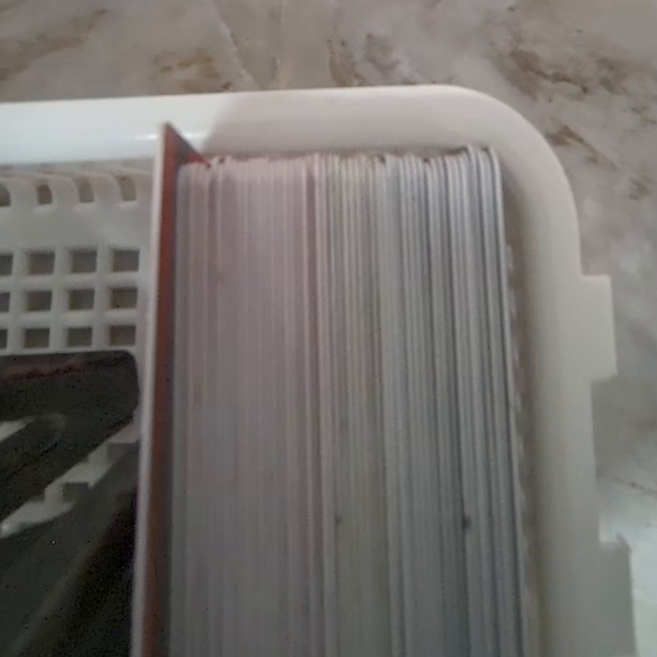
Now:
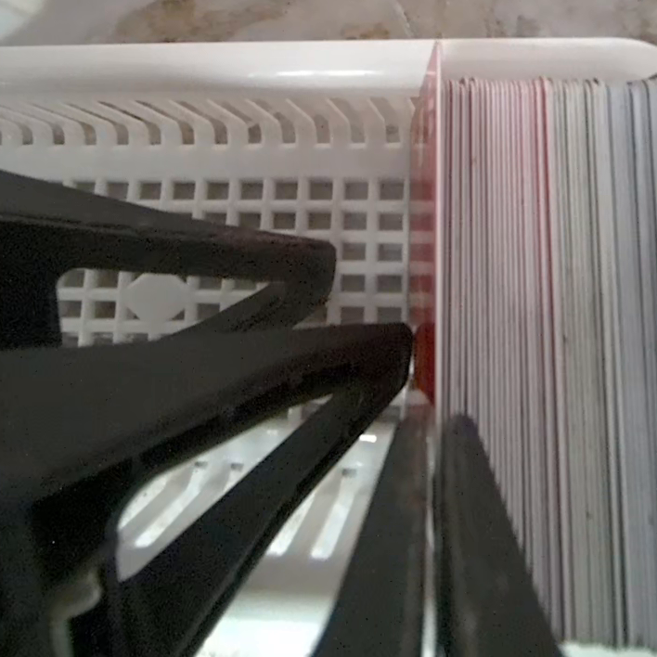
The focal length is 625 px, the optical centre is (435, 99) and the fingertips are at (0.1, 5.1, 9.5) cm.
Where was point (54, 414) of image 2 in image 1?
out of view
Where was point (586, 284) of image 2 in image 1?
[365, 443]
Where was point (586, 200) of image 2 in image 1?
[366, 328]
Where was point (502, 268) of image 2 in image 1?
[255, 424]
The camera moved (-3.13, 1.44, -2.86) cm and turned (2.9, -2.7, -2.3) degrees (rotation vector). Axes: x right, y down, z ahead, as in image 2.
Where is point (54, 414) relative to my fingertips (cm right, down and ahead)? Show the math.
In image 1: out of view, so can't triangulate
Estimated depth ≈ 7.8 cm
Right of the camera ≈ -4.7 cm
Down from the camera ≈ 3.6 cm
From the fingertips = (right, down, depth) − fingertips = (-4.7, 3.6, 7.8) − (0.1, 5.1, 9.5) = (-4.8, -1.5, -1.7) cm
Would the fingertips close on that exact spot? no
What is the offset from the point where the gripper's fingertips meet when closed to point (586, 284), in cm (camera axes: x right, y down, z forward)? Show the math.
In image 1: (365, 443)
Lens distortion: small
With the camera's turn undone = (365, 443) rotated by (-2.9, 2.7, 2.3) degrees = (378, 481)
Disparity in x = 378 − 586 = -208 px
Pixels from centre = 378 − 435 = -57 px
Depth = (focal length × move right − pixels from centre × move ahead) / disparity = (625 × (-3.13) − (-57) × (-2.86)) / (-208) = (-1956.25 − 163.02) / (-208) = -2119.27 / (-208) = 10.2 cm
Right of the camera ≈ 2.5 cm
Down from the camera ≈ 2.8 cm
From the fingertips = (right, down, depth) − fingertips = (2.5, 2.8, 10.2) − (0.1, 5.1, 9.5) = (2.4, -2.3, 0.7) cm
Would the fingertips close on that exact spot? no
